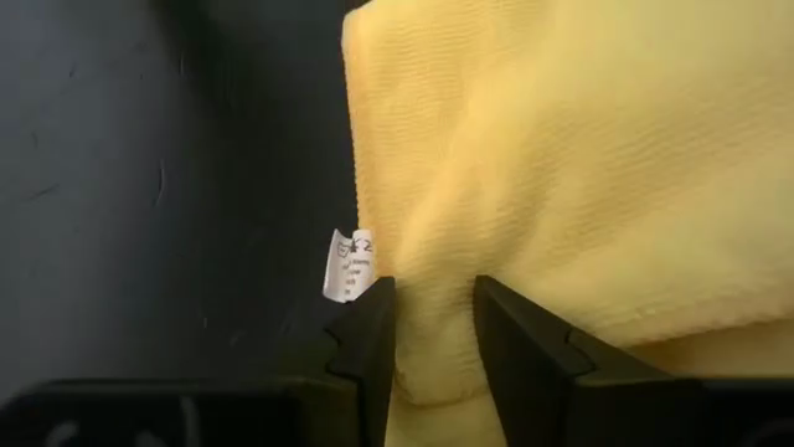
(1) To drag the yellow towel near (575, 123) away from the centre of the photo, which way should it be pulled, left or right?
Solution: Right.
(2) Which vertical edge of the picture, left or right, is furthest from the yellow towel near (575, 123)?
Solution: Left.
